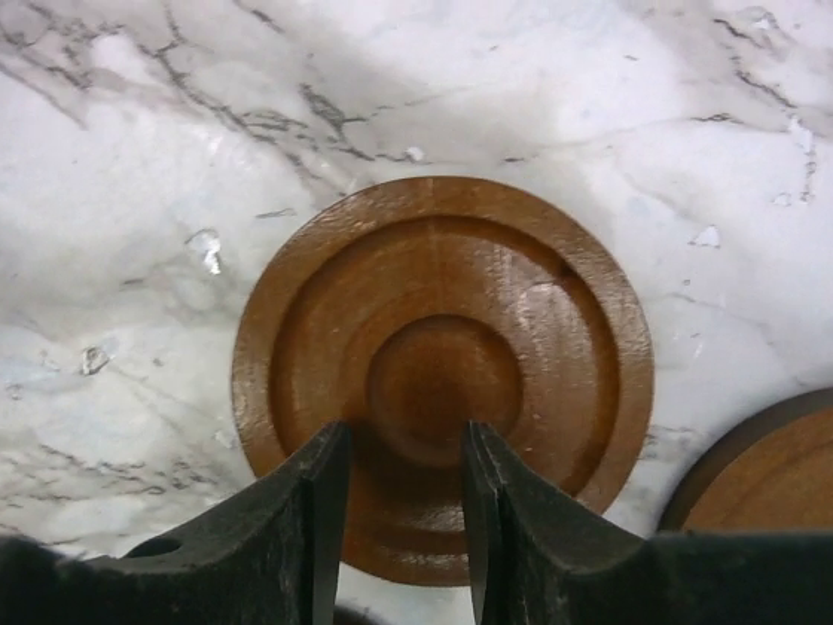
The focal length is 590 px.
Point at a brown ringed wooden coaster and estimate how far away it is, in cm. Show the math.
Position in the image: (444, 284)
Edges: (252, 470), (626, 275)
Span in the image = sqrt((626 - 252)^2 + (470 - 275)^2) = 422 px
Physical span ≈ 11.1 cm
Distance from the camera = focal length * physical span / span in the image = 590 * 11.1 / 422 = 15.5 cm
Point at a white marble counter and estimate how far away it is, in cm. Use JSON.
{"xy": [103, 195], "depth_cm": 15.1}
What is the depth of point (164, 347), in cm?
15.9
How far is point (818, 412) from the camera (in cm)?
15.0
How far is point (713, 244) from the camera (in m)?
0.154
